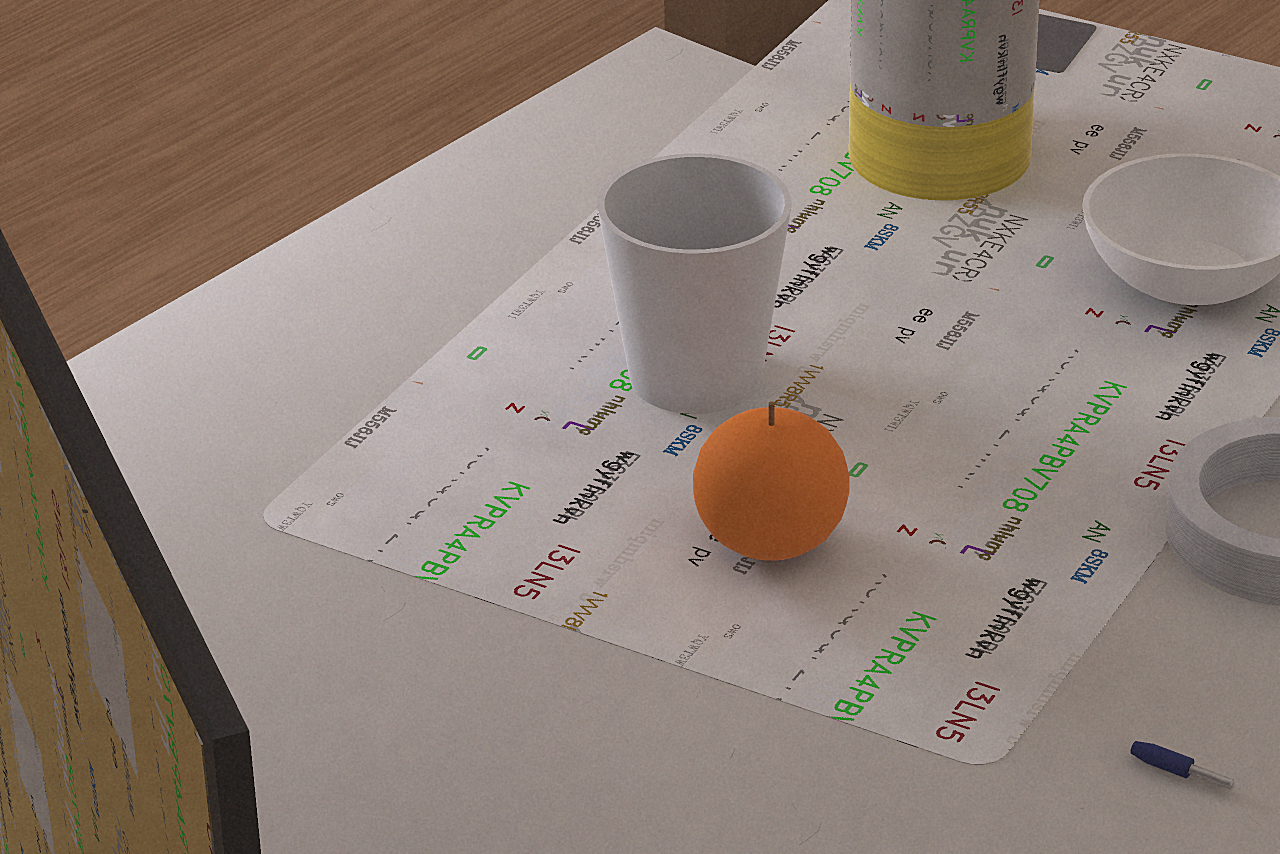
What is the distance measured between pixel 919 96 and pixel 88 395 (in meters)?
0.41

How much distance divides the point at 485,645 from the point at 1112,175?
412mm

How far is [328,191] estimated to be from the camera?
2.93 m

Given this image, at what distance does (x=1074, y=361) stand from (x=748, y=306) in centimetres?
16.0

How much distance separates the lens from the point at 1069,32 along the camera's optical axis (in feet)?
6.14

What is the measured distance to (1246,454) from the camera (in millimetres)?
1535

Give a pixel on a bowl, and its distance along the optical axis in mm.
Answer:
[1187,226], 1700 mm

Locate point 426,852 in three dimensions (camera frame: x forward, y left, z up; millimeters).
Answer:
(1359, 79, -157)

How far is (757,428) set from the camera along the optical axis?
4.855 feet

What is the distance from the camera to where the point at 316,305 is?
167.2 centimetres

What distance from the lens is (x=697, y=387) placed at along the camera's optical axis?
5.194ft

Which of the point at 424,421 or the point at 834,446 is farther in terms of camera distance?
the point at 424,421

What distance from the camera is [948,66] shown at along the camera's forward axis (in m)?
1.70

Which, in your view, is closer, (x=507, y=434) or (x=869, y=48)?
(x=507, y=434)

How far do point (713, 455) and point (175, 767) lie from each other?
2.249 ft

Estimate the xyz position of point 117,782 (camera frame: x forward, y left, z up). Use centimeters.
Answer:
(89.9, 12.8, -8.7)

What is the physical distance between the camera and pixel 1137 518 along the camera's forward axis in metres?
1.52

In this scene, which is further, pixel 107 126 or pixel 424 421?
pixel 107 126

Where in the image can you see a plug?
(1176, 763)
